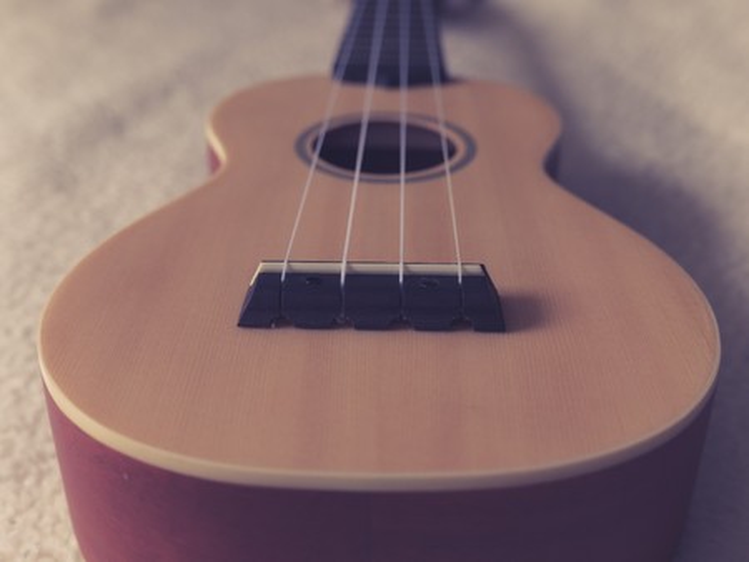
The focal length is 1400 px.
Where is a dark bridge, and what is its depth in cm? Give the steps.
Location: (372, 295)
Edges: (248, 295), (498, 298)
Apparent size = √((498 − 248)² + (298 − 295)²) = 250 px
Real size ≈ 6.4 cm
Distance from the camera = focal length × real size / apparent size = 1400 × 6.4 / 250 = 35.8 cm
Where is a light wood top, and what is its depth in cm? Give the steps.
Location: (405, 383)
Edges: (45, 318), (709, 318)
Apparent size = 709 − 45 = 664 px
Real size ≈ 16.7 cm
Distance from the camera = focal length × real size / apparent size = 1400 × 16.7 / 664 = 35.2 cm
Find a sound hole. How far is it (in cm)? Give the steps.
Location: (383, 148)
Edges: (312, 145), (455, 150)
Apparent size = √((455 − 312)² + (150 − 145)²) = 143 px
Real size ≈ 4.8 cm
Distance from the camera = focal length × real size / apparent size = 1400 × 4.8 / 143 = 47.0 cm
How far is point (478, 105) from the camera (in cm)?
48.8
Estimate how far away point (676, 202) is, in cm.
49.9
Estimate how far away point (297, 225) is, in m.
0.40
